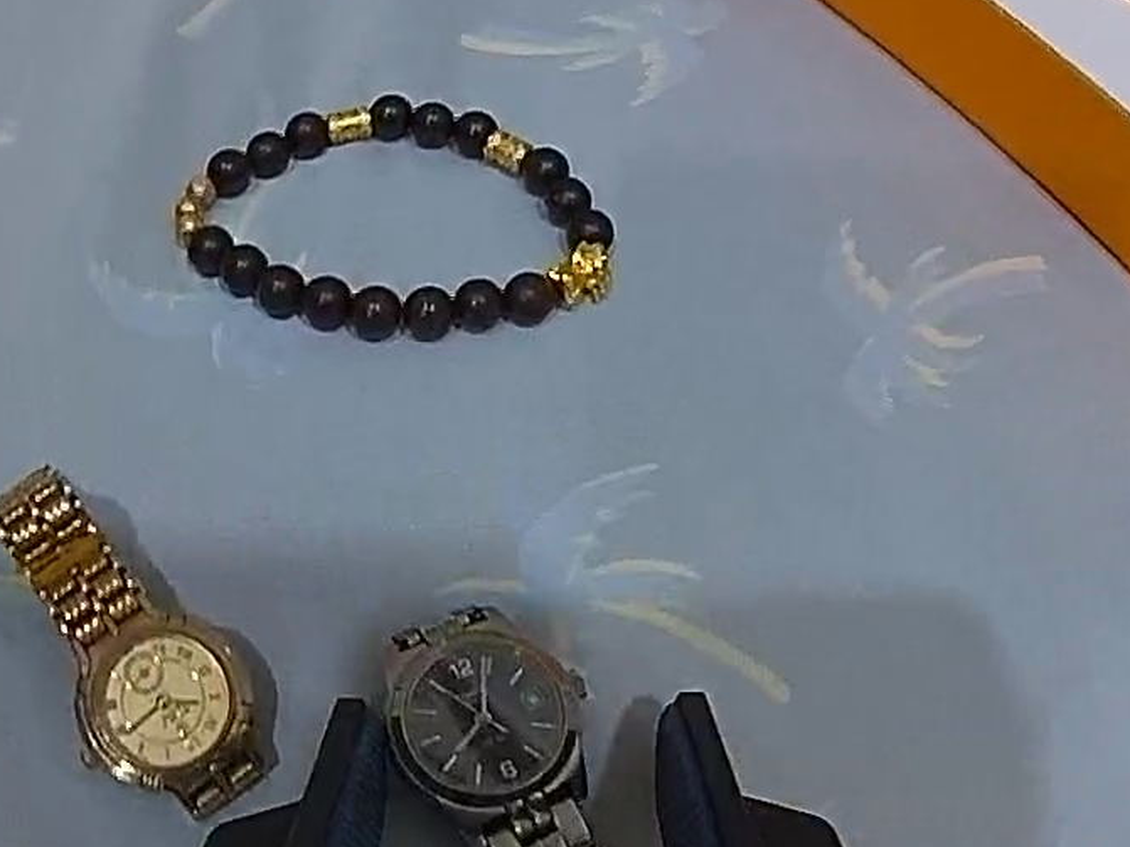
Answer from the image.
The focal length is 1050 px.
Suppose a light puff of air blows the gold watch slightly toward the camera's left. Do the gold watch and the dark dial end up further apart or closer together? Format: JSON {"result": "further apart"}
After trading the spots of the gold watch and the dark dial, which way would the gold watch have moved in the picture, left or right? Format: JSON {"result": "right"}
